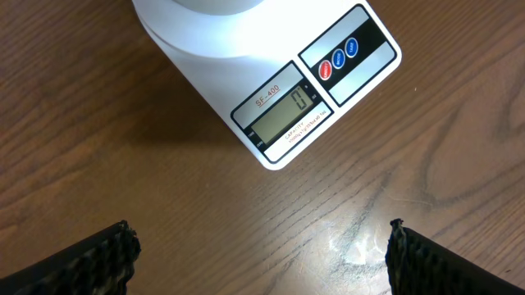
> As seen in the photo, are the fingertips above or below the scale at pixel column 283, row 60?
Below
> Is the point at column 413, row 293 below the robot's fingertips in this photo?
Yes
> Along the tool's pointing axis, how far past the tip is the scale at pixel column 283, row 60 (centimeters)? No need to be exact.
15 centimeters
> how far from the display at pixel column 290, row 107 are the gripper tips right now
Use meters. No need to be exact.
0.14 meters
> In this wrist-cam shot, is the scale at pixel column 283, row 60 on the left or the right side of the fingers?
Right
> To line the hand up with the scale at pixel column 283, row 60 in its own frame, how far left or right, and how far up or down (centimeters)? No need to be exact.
2 centimeters right / 4 centimeters up
